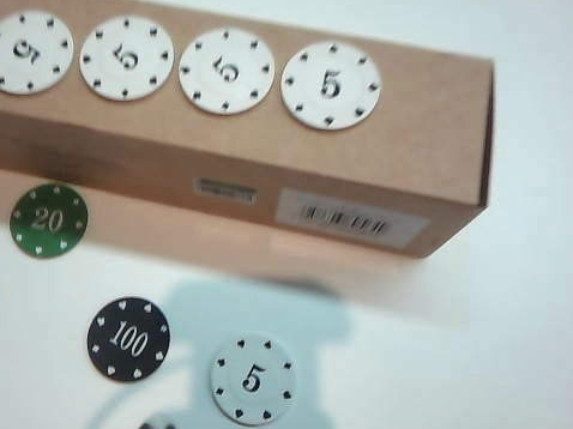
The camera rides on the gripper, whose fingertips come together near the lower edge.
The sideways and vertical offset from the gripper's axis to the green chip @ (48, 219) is 7 cm left and 6 cm down.
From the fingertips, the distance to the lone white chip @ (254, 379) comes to 16 cm.
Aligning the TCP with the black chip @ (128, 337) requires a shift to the left.
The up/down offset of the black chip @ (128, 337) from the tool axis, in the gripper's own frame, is 10 cm down.
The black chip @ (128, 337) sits 25 cm from the camera.
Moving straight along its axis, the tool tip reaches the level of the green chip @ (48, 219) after 17 cm.
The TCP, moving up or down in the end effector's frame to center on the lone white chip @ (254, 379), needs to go 11 cm down.
